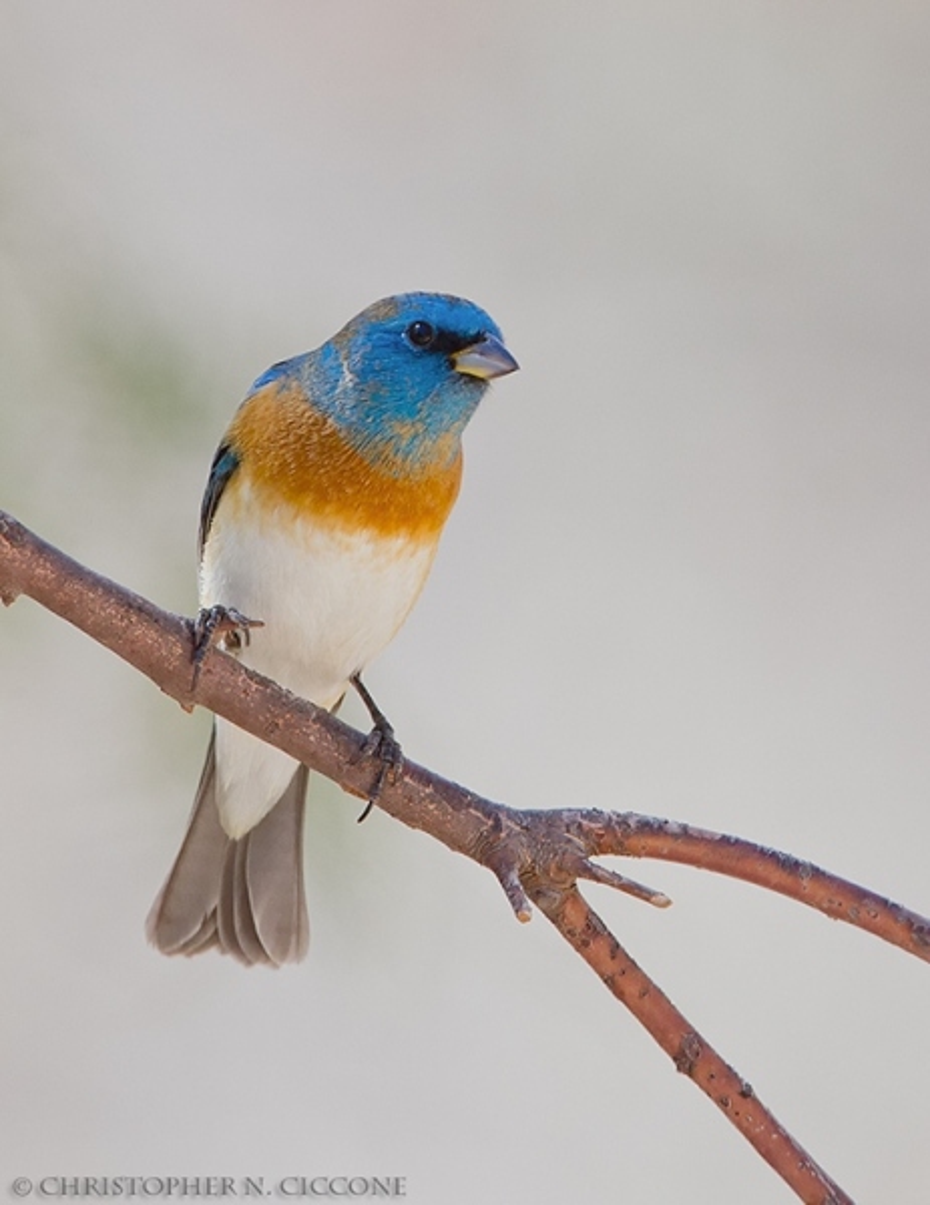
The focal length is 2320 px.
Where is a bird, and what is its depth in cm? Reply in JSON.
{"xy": [316, 583], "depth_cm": 42.3}
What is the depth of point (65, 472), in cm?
36.1
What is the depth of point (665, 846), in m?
0.338
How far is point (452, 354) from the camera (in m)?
0.422
